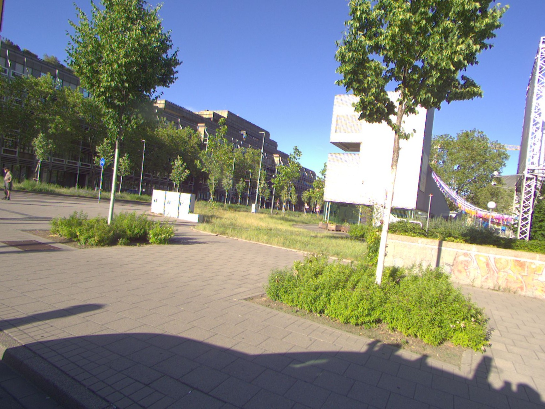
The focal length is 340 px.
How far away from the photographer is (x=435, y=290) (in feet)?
14.6

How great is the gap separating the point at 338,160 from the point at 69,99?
142ft

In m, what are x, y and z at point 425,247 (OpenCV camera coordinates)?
(3.86, 1.06, 8.24)

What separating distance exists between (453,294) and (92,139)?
230 ft

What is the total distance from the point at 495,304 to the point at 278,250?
561 centimetres

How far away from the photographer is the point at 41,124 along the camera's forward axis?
5019 centimetres

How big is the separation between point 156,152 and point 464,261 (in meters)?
69.6

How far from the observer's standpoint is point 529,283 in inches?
277

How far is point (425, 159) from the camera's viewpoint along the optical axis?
32033 mm

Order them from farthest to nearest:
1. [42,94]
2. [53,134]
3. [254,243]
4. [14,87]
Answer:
[53,134], [42,94], [14,87], [254,243]

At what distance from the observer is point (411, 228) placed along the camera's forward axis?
10607 mm

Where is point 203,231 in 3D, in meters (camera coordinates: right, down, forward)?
(-2.55, 0.99, 12.72)

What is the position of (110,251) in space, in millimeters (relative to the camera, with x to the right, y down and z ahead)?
(-3466, 967, 7418)

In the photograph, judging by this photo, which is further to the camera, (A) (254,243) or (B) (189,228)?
(B) (189,228)

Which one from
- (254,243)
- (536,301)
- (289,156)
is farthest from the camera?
(289,156)

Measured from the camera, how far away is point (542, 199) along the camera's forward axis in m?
14.2

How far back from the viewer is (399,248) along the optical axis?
8.57m

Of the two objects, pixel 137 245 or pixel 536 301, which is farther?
pixel 137 245

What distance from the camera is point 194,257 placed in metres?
7.58

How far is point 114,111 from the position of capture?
9.03 meters

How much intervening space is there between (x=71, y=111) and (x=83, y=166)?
16183mm

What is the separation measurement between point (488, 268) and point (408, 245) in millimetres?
1836

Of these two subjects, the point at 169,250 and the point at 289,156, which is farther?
the point at 289,156
